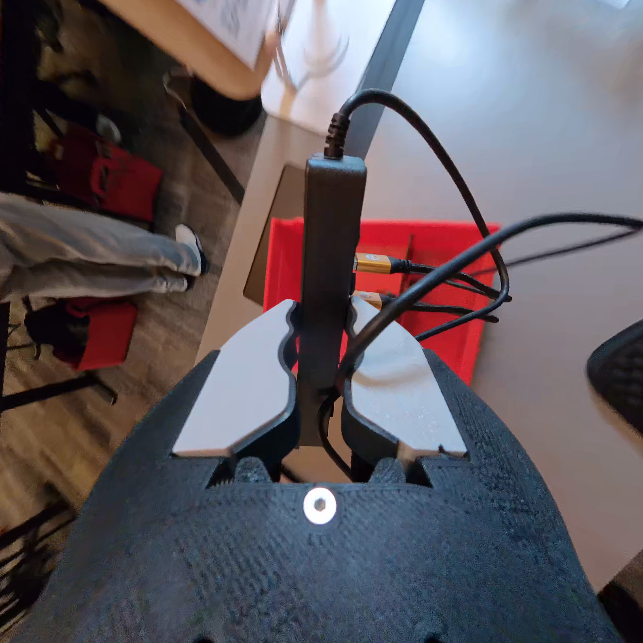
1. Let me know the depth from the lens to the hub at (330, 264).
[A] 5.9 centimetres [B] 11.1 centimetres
B
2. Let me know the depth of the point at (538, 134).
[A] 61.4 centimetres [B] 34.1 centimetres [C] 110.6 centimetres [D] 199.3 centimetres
B
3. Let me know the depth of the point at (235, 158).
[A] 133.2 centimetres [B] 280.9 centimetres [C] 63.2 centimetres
A
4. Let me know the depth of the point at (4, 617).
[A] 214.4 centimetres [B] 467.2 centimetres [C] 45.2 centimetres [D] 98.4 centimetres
A
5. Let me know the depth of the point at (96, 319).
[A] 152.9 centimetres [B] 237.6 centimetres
A
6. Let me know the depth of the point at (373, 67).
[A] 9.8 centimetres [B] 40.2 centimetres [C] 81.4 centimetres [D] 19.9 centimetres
B
